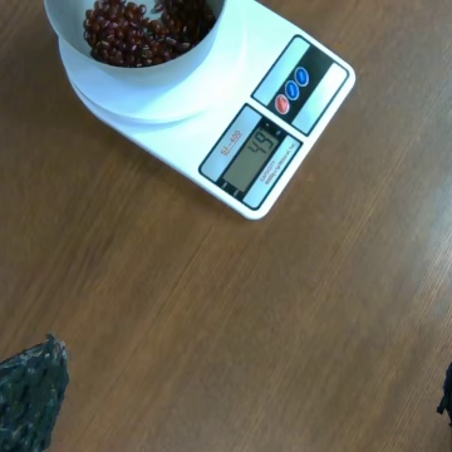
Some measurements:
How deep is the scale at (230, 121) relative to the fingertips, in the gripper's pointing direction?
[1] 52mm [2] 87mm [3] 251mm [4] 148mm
3
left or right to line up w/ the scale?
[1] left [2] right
1
